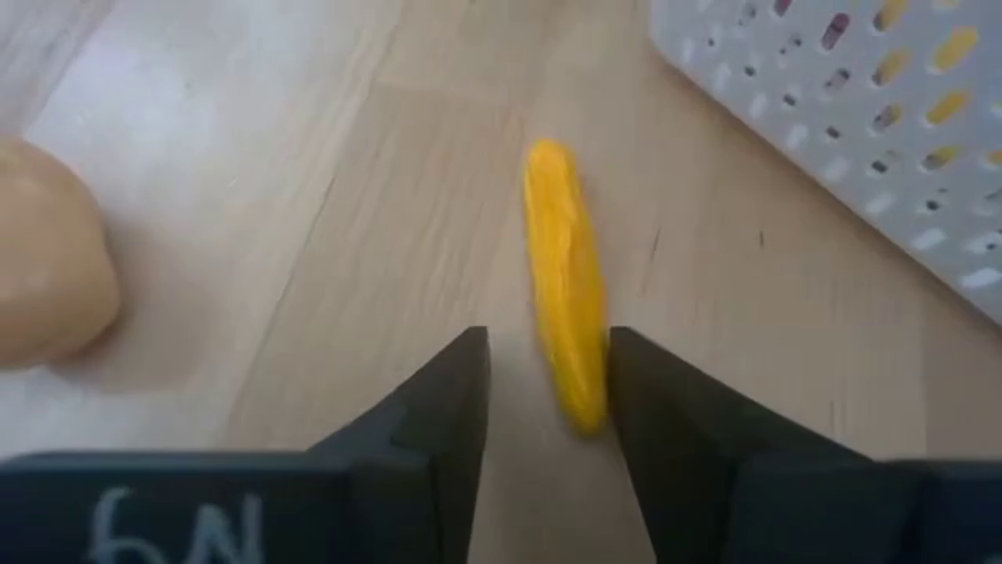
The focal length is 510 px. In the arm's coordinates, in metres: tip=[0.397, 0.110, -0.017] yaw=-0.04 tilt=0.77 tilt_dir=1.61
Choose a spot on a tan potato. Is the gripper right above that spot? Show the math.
Tan potato: pixel (60, 303)
Where the gripper would land: (548, 364)
Error right in the image: about -0.092 m
Error up in the image: about 0.007 m
Image right, in the arm's axes = (cos(yaw), sin(yaw)) = (cos(-0.04), sin(-0.04)) = (0.999, -0.040)
Image up, in the arm's axes = (-sin(yaw), cos(yaw)) = (0.040, 0.999)
Move = error right * image right + error up * image up = -0.092 * (0.999, -0.040) + 0.007 * (0.040, 0.999) = (-0.092, 0.011) m
New position = tip + move = (0.397, 0.110) + (-0.092, 0.011) = (0.305, 0.121) m
Distance to move = sqrt((-0.092)^2 + 0.011^2) = 0.093 m
Lined up (within 0.02 m)? 0.093 >= 0.02, so no
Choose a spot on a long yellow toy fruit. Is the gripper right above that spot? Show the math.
Long yellow toy fruit: pixel (561, 237)
Where the gripper would land: (548, 364)
Error right in the image: about 0.004 m
Error up in the image: about 0.023 m
Image right, in the arm's axes = (cos(yaw), sin(yaw)) = (cos(-0.04), sin(-0.04)) = (0.999, -0.040)
Image up, in the arm's axes = (-sin(yaw), cos(yaw)) = (0.040, 0.999)
Move = error right * image right + error up * image up = 0.004 * (0.999, -0.040) + 0.023 * (0.040, 0.999) = (0.005, 0.023) m
New position = tip + move = (0.397, 0.110) + (0.005, 0.023) = (0.402, 0.133) m
Distance to move = sqrt(0.005^2 + 0.023^2) = 0.024 m
Lined up (within 0.02 m)? 0.024 >= 0.02, so no
